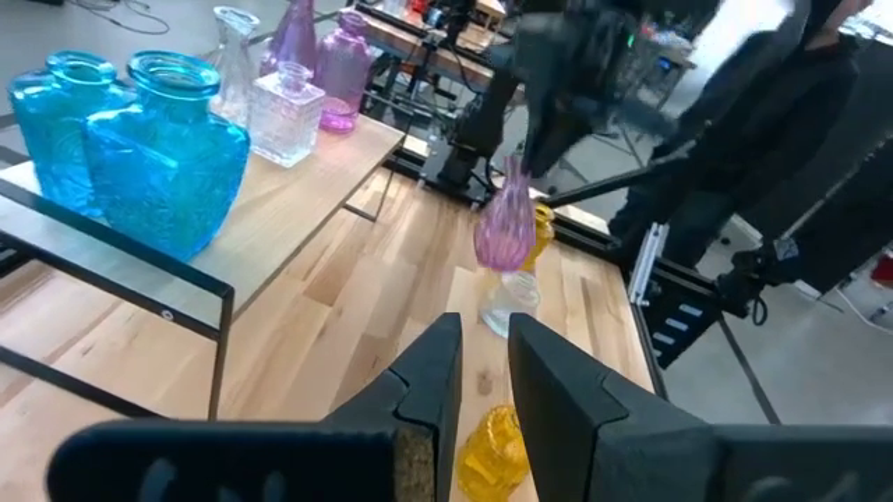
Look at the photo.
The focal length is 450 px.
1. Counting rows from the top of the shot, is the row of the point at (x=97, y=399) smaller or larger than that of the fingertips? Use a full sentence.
The row number is larger for the point at (x=97, y=399).
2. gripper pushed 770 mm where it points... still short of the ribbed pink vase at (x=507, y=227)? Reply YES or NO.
NO.
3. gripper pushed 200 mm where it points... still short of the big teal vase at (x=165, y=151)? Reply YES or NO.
NO.
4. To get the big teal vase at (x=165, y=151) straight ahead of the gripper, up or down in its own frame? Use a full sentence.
In gripper coordinates, the vertical direction toward the big teal vase at (x=165, y=151) is up.
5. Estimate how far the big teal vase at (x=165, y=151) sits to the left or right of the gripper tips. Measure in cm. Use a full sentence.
Measured sideways from the fingers, the position of the big teal vase at (x=165, y=151) is 16.9 cm left.
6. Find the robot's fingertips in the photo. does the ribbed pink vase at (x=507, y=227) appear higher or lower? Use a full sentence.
In the photo, the ribbed pink vase at (x=507, y=227) appears higher than the robot's fingertips.
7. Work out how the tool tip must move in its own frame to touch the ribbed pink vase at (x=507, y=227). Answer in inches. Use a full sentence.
The TCP reaches the ribbed pink vase at (x=507, y=227) after a tool-frame translation of 1.7 in right, 2.6 in down and 12.2 in forward.
